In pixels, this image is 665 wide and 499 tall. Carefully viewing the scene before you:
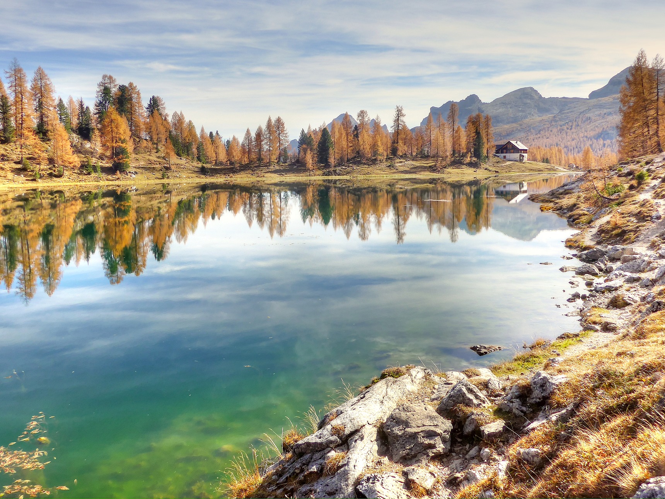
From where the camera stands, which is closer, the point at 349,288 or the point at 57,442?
the point at 57,442

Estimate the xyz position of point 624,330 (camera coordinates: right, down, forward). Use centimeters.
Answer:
(1036, 287, 1435)

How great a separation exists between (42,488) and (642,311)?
19420 mm

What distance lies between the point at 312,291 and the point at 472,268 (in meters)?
11.8

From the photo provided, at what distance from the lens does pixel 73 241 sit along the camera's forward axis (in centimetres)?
3728

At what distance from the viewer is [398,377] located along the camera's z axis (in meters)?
13.1

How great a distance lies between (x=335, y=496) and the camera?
7.85 meters

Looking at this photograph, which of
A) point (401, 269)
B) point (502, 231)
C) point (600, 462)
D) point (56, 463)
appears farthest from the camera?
point (502, 231)

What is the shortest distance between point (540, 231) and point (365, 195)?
134ft

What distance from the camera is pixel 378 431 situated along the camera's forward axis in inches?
376

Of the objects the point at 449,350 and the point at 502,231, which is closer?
the point at 449,350

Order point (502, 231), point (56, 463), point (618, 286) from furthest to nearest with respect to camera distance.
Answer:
1. point (502, 231)
2. point (618, 286)
3. point (56, 463)

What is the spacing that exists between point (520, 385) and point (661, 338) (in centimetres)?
364

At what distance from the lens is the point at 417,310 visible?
20.0 metres

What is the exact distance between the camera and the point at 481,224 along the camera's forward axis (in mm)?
46017

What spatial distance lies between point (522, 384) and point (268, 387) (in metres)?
7.91

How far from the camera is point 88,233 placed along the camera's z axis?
40490 millimetres

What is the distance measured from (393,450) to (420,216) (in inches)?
1770

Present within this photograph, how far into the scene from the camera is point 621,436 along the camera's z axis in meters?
6.74

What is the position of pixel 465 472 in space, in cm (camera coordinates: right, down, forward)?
(259, 434, 786)

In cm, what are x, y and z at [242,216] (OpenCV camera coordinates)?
(-1219, -443, 5417)

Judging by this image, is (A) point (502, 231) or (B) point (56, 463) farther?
(A) point (502, 231)

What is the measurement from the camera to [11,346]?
1682 cm
